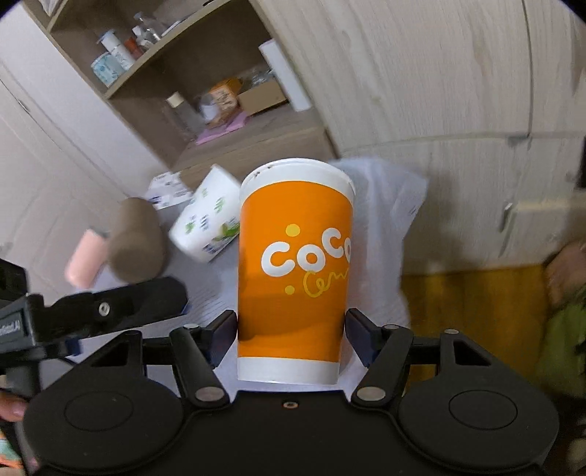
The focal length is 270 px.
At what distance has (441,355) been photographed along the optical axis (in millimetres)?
69

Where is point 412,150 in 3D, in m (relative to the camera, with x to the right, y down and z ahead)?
(0.226, -0.187, 0.435)

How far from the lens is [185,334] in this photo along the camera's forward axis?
9.0 cm

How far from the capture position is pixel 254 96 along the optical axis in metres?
0.59

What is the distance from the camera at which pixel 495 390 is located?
0.154ft

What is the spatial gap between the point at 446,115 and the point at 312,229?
1.323 feet

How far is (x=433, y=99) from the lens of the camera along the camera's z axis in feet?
1.11

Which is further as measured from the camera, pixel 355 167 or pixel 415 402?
pixel 355 167

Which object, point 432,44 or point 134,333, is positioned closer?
point 134,333

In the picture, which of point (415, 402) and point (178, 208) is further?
point (178, 208)

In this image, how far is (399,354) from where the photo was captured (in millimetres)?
74

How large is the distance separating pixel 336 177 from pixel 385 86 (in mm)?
334

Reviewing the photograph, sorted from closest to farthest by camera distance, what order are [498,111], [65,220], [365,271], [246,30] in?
[365,271] < [498,111] < [246,30] < [65,220]

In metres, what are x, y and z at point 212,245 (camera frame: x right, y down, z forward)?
(-0.072, -0.008, 0.254)

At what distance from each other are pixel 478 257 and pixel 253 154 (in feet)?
2.20

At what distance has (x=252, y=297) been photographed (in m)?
0.13

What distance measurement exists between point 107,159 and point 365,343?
5.343ft

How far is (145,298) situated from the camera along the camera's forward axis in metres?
0.11

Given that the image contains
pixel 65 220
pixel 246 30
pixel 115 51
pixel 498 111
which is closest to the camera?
pixel 498 111

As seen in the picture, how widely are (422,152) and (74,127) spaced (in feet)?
5.20

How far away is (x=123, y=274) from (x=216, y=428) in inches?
11.60

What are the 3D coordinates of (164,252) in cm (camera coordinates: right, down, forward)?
(-14.6, -0.2, 30.0)

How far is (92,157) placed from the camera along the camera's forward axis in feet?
3.85
